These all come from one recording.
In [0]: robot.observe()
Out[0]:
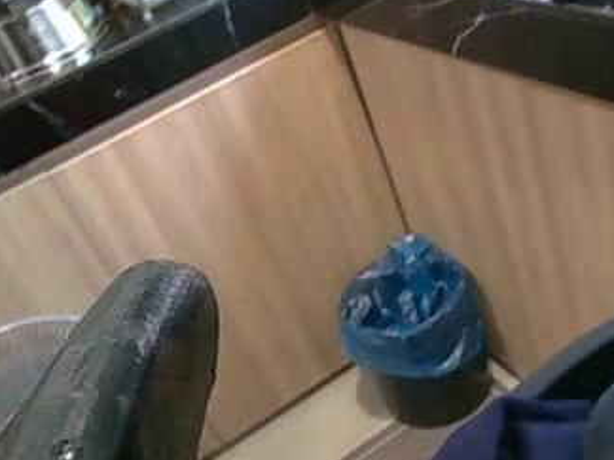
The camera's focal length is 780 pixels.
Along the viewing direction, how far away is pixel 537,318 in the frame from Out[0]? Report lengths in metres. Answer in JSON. {"value_m": 1.19}
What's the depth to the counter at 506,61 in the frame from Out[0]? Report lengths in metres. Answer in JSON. {"value_m": 0.84}
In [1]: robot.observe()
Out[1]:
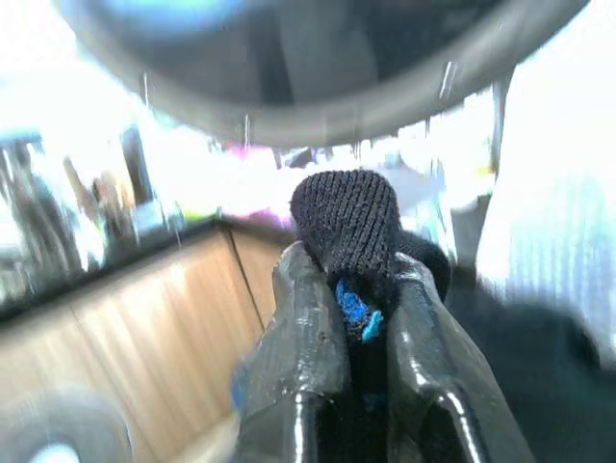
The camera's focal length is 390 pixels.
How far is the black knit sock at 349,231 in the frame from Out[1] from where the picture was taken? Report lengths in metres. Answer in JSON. {"value_m": 0.08}
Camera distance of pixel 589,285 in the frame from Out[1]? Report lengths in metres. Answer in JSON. {"value_m": 0.26}
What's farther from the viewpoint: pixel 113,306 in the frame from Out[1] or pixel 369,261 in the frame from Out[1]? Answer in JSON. {"value": "pixel 113,306 in the frame from Out[1]"}
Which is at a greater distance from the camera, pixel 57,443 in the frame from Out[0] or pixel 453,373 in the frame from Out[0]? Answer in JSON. {"value": "pixel 453,373 in the frame from Out[0]"}
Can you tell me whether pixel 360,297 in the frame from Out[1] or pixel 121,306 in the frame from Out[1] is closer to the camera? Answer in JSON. {"value": "pixel 360,297 in the frame from Out[1]"}
